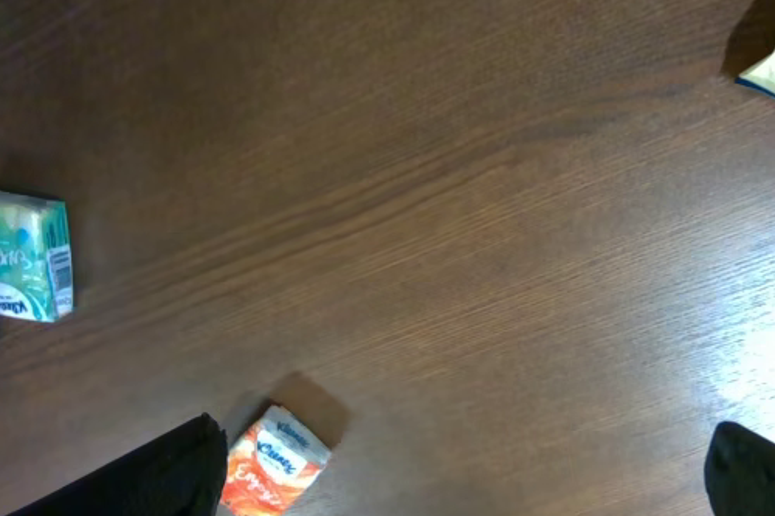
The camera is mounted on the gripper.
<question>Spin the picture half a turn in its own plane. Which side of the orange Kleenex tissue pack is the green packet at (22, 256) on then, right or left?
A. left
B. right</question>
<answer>B</answer>
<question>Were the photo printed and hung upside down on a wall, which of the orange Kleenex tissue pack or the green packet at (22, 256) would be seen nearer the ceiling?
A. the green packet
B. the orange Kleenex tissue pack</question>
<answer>B</answer>
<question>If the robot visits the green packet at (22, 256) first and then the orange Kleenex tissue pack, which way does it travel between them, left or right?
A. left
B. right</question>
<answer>B</answer>
